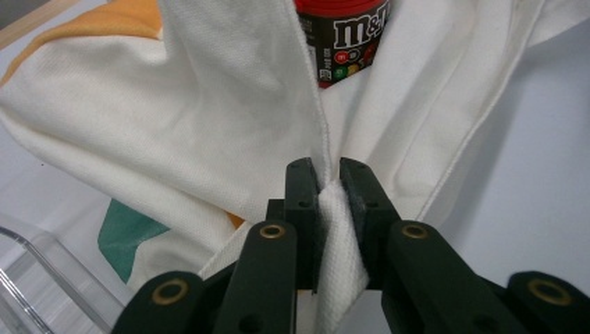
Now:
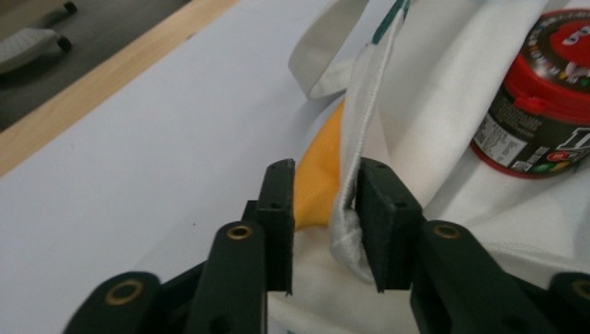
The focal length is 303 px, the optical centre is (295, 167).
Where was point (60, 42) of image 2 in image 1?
out of view
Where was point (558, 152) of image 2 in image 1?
[339, 52]
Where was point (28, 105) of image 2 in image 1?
out of view
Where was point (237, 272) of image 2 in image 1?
on the gripper
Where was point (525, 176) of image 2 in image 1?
[330, 84]
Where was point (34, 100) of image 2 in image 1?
out of view
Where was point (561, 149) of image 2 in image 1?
[338, 48]
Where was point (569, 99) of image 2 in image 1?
out of view
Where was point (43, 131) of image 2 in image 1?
out of view
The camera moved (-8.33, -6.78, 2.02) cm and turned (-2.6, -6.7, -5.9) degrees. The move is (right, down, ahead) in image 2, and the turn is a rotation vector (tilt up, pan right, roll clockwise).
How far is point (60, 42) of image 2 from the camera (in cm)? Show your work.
In image 1: out of view, so can't triangulate
Depth: about 144.8 cm
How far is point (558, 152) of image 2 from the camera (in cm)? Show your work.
In image 1: (339, 52)
Lens distortion: small
With the camera's turn undone = (339, 52) rotated by (2.6, 6.7, 5.9) degrees = (390, 40)
Shift in x = 390 - 558 = -168 px
Pixels from centre = 390 - 295 = 95 px
Depth = (focal length * move right - pixels from centre * move ahead) / shift = (303 * (-8.33) - 95 * 2.02) / (-168) = (-2523.99 - 191.9) / (-168) = -2715.89 / (-168) = 16.2 cm
